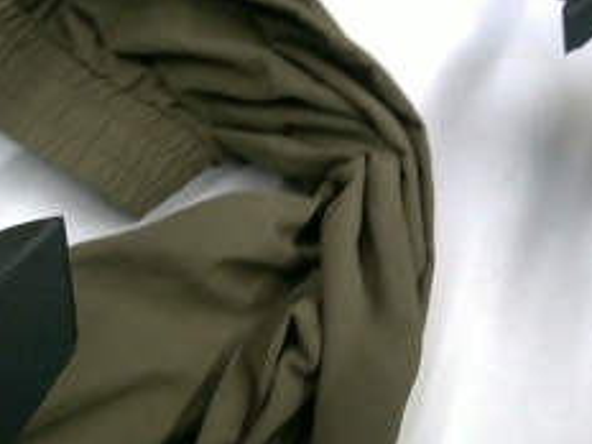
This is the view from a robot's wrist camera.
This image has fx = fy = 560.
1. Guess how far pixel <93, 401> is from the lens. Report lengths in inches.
About 8.0 inches.
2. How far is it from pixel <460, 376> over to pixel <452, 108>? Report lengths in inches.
About 6.8 inches.
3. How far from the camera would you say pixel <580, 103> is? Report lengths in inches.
About 14.4 inches.
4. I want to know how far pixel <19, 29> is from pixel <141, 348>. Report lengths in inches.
About 5.9 inches.
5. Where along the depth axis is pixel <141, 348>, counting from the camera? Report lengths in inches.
About 8.3 inches.
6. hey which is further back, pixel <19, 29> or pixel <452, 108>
Pixel <452, 108>.
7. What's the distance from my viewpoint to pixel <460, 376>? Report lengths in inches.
About 10.0 inches.
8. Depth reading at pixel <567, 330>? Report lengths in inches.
About 10.8 inches.
